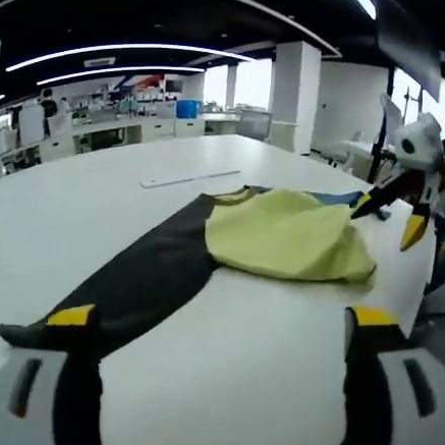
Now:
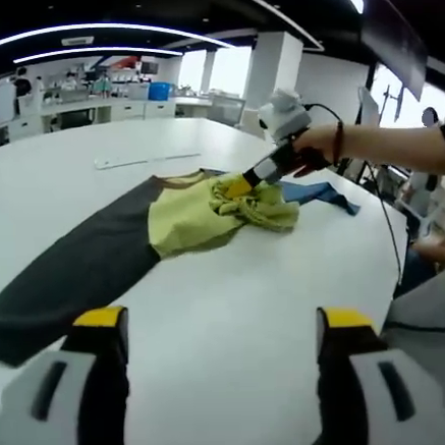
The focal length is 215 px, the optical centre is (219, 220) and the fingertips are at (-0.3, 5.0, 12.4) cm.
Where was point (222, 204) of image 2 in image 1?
[274, 219]
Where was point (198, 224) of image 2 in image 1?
[254, 239]
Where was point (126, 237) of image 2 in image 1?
[187, 252]
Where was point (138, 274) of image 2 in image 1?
[200, 286]
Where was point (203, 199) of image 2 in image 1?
[255, 214]
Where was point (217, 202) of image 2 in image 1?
[269, 217]
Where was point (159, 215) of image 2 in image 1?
[215, 230]
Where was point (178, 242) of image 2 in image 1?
[238, 256]
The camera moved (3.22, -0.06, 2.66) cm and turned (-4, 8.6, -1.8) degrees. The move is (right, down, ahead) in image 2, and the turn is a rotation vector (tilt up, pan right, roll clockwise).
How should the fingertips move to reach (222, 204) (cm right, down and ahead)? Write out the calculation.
In image 1: (274, 219)
Lens distortion: too large to triangulate
Estimated depth ~ 33.6 cm
Right of the camera = (x - centre x) * depth / focal length = (222 - 219) * 33.6 / 215 = 0.5 cm
Down from the camera = (y - centre y) * depth / focal length = (204 - 220) * 33.6 / 215 = -2.5 cm
Offset = (right, down, depth) - fingertips = (0.5, -2.5, 33.6) - (-0.3, 5.0, 12.4) = (0.8, -7.5, 21.2) cm
Between the fingers? no
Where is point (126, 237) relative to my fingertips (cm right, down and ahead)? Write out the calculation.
In image 1: (187, 252)
Lens distortion: too large to triangulate
Estimated depth ~ 26.5 cm
Right of the camera ~ -12.3 cm
Down from the camera ~ 2.3 cm
Offset = (right, down, depth) - fingertips = (-12.3, 2.3, 26.5) - (-0.3, 5.0, 12.4) = (-12.0, -2.7, 14.1) cm
Between the fingers? no
